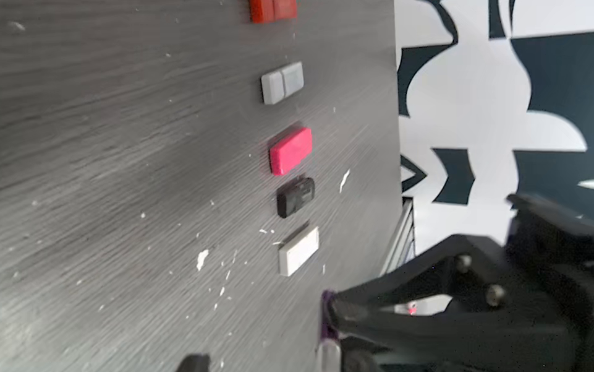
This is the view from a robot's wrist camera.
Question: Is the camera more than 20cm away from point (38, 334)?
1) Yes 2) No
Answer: 2

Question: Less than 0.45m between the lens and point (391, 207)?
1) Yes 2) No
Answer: 2

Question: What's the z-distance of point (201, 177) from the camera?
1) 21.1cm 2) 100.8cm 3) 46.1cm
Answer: 1

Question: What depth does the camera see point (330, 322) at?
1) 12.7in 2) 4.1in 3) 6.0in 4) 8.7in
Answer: 3

